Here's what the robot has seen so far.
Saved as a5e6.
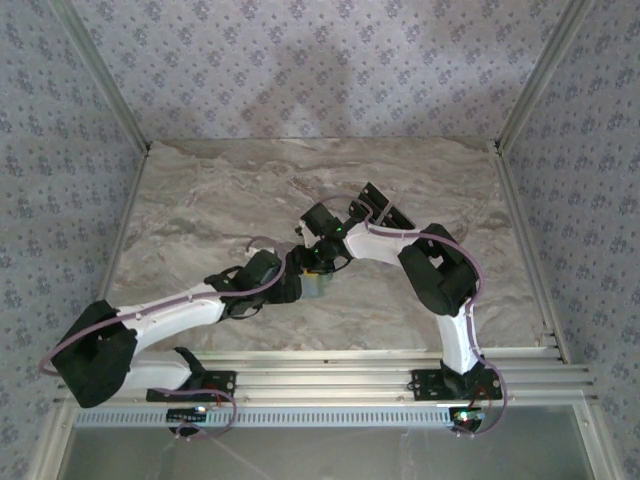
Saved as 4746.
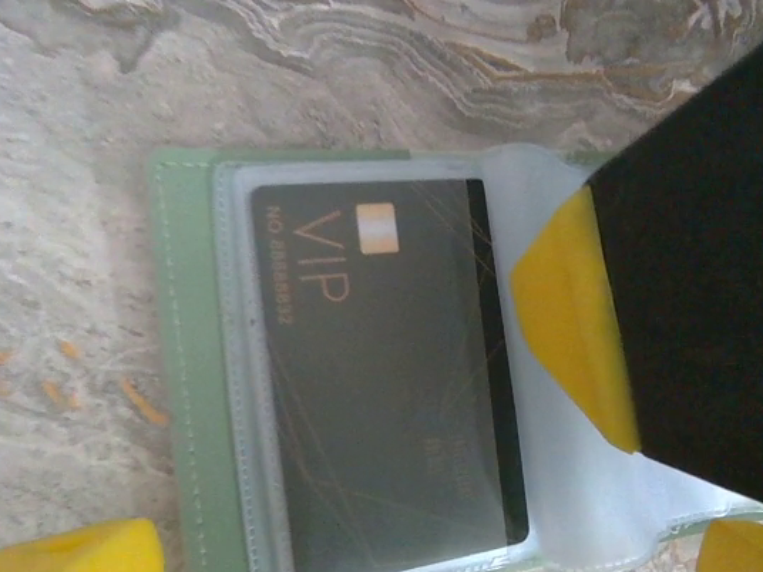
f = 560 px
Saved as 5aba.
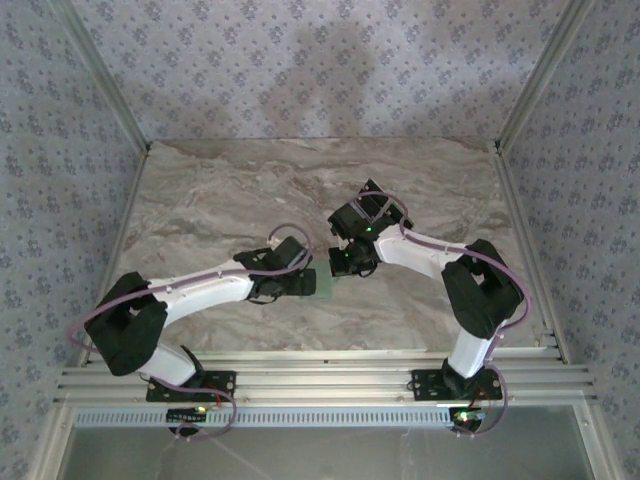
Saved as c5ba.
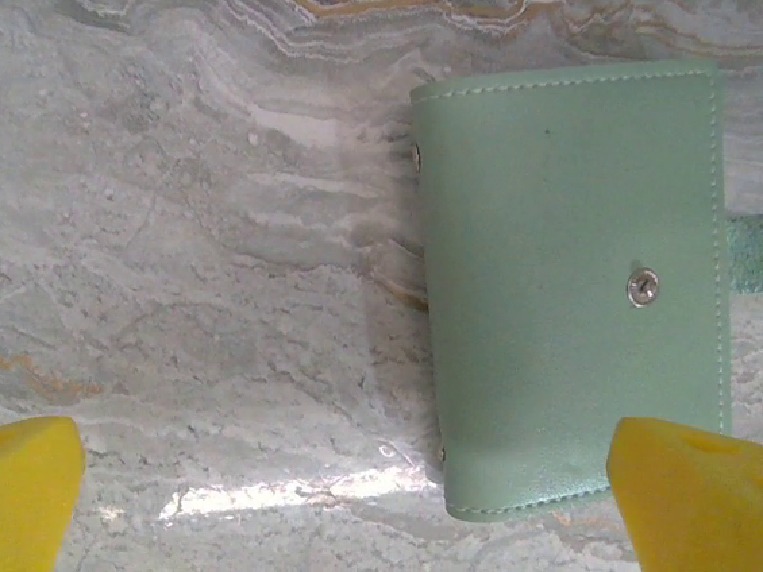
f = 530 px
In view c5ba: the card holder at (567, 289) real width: 75 mm.
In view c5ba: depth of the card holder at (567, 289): 122 mm.
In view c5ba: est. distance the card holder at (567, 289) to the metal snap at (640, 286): 19 mm.
